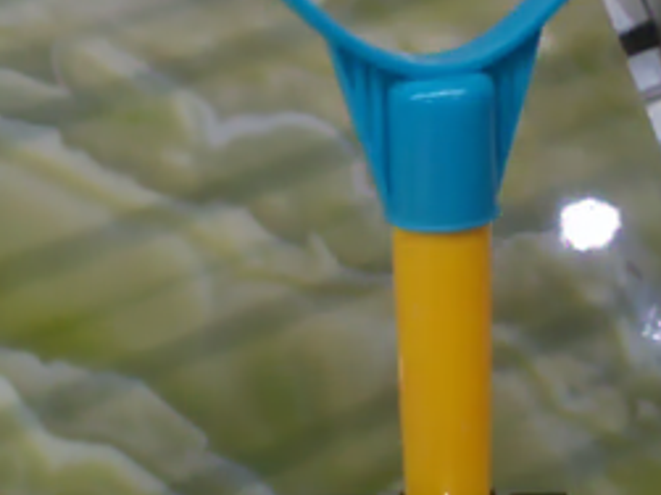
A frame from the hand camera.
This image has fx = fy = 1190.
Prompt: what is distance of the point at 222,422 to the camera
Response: about 35.9 cm

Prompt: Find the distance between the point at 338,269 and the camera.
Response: about 36.4 cm

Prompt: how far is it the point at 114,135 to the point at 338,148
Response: about 6.6 cm

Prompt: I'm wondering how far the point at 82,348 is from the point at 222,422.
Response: about 4.5 cm

